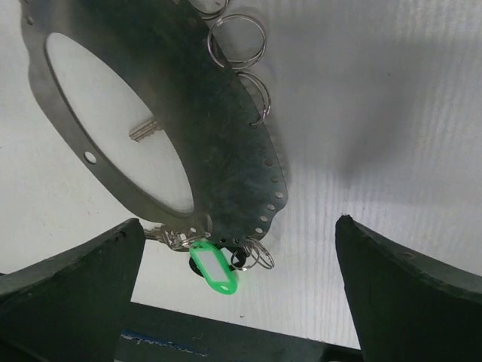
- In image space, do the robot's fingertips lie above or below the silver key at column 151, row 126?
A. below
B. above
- A
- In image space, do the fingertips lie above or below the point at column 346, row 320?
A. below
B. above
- B
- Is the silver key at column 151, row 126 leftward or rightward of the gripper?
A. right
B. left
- B
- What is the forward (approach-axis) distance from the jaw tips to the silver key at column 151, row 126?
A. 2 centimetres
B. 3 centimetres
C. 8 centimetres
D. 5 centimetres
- D
